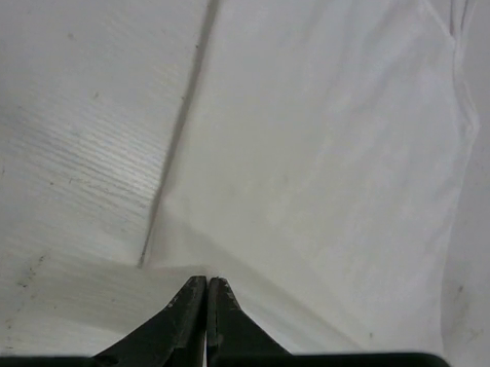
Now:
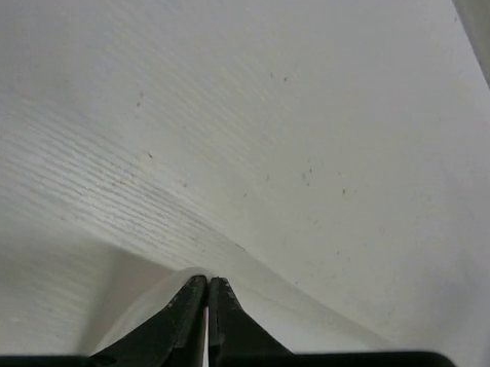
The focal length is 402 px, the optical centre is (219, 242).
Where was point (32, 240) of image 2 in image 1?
out of view
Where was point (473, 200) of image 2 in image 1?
out of view
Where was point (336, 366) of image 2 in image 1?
on the gripper
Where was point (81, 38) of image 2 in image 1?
out of view
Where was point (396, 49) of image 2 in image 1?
out of view
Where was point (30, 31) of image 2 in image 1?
out of view
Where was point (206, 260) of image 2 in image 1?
out of view
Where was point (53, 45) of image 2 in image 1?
out of view
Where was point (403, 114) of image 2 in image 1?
out of view
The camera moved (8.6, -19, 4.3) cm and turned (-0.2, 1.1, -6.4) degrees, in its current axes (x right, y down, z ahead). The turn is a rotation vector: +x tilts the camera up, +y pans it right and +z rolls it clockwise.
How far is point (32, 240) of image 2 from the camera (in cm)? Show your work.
In image 1: out of view, so can't triangulate
Estimated depth ≈ 16.4 cm
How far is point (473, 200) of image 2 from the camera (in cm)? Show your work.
In image 1: out of view, so can't triangulate
Estimated depth ≈ 42.2 cm
